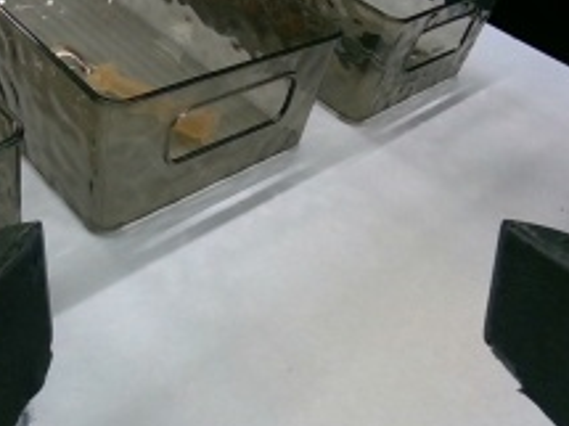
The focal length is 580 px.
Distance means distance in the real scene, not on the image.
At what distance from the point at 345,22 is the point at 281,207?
0.13m

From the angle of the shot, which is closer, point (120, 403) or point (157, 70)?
point (120, 403)

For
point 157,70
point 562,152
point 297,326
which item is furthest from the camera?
point 562,152

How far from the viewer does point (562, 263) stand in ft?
0.23

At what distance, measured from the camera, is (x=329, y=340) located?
0.844 feet

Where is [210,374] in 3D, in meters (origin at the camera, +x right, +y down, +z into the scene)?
(-0.030, 0.065, 0.229)

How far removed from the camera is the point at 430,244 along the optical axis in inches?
12.71

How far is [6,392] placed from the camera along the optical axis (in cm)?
8.1

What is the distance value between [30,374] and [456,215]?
0.965ft

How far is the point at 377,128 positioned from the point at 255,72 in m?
0.15

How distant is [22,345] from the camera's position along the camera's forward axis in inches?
3.42

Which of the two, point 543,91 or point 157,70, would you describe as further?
point 543,91

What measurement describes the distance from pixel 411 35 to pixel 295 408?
236 millimetres

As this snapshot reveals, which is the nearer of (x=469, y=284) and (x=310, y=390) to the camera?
(x=310, y=390)

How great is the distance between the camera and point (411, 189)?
355 mm

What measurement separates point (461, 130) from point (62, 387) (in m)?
0.32

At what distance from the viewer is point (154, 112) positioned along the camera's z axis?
0.23m

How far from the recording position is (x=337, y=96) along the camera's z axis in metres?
0.39

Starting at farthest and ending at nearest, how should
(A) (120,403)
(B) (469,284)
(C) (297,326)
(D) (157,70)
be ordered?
(D) (157,70), (B) (469,284), (C) (297,326), (A) (120,403)

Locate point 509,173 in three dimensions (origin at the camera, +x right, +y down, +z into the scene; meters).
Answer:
(0.147, -0.026, 0.395)

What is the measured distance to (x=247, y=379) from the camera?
23.2 cm

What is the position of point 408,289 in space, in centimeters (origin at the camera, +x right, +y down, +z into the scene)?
(6.1, 3.8, 29.3)

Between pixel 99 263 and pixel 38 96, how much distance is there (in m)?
0.08
